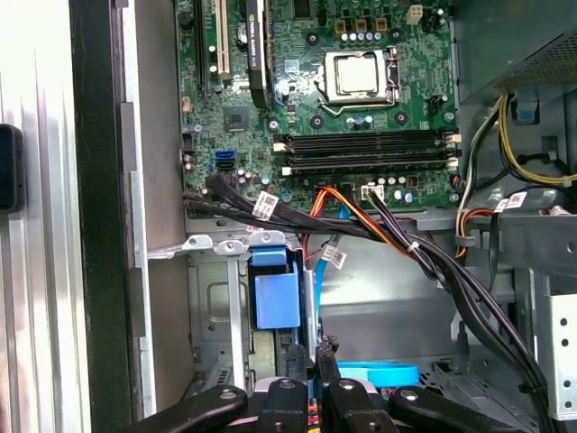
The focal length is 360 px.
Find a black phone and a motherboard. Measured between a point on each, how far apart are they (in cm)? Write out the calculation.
Black phone: pixel (11, 135), depth ≈ 31.6 cm
Motherboard: pixel (309, 95), depth ≈ 31.8 cm
Gap in the image plane ≈ 27.0 cm
Depth gap = 31.8 − 31.6 = 0.2 cm
Straight-line distance = √(gap in the image plane² + depth gap²) = √(27.0² + 0.2²) = 27.0 cm
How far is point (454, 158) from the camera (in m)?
0.301
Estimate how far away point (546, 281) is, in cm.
21.9
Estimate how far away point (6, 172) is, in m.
0.316
